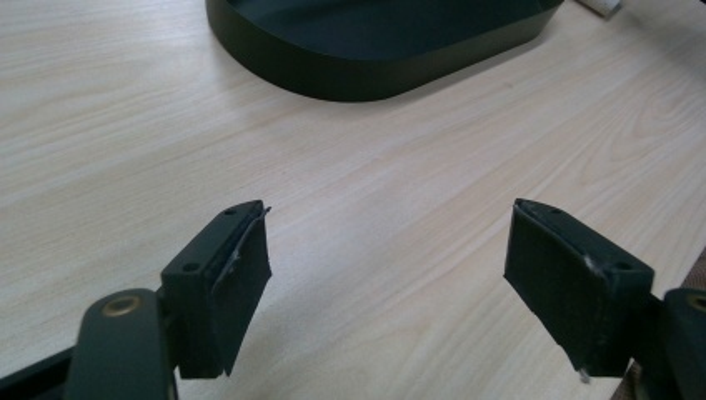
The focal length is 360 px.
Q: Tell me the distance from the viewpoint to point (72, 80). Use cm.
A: 16.7 cm
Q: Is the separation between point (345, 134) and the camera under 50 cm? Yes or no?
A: yes
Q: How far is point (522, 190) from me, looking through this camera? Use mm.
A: 201 mm
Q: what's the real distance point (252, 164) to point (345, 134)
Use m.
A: 0.052 m
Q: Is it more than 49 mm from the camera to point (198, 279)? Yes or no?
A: yes
